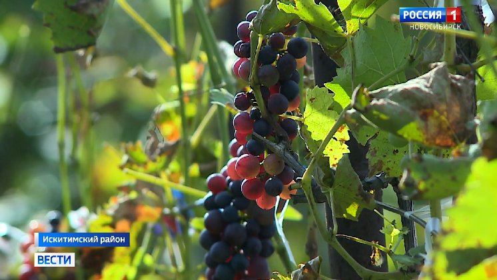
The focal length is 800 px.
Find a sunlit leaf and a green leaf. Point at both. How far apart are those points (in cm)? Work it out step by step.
Sunlit leaf: at (324, 124), depth ≈ 56.3 cm
Green leaf: at (373, 57), depth ≈ 55.1 cm
Gap across the image ≈ 5.6 cm
Depth gap = 56.3 − 55.1 = 1.2 cm
Total distance = √(gap across the image² + depth gap²) = √(5.6² + 1.2²) = 5.7 cm
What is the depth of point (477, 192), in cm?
37.6
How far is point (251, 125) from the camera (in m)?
0.587
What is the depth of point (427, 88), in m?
0.444
